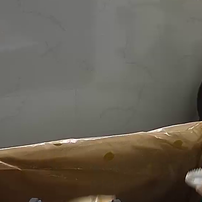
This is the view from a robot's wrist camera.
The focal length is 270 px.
- I want the depth gap: how far behind the plastic liner at (79, 157) is the spot at (183, 155) (millimetres)? No need to be exact. Number only.
= 41
- How far away does the spot at (45, 164) sit from the point where this was shot (millimetres)? No need to be exact. Number only.
= 246
- How far back from the lens is the spot at (154, 33) (millimetres)? No need to be exact. Number only.
= 1627
- So which is further, the spot at (9, 25) or the spot at (10, 154)?
= spot at (9, 25)
- Depth to the spot at (115, 48), please. Report lengths in millimetres. No need to be exact. Number only.
= 1541
- What distance is there between the spot at (183, 155) and the plastic liner at (79, 157) (millimetres)? No need to be exact. Number only.
= 124
- What's the straight distance from the spot at (45, 164) over to the spot at (154, 33) (millimetres)? No need to be exact. Number only.
= 1515
- Quick one: depth of the spot at (132, 111) (millimetres)? No need to be exact. Number only.
= 1753
